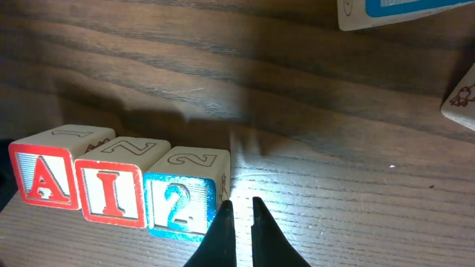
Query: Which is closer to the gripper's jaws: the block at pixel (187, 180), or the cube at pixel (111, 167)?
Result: block
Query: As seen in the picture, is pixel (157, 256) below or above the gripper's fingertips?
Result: below
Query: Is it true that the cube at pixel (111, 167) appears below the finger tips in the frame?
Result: no
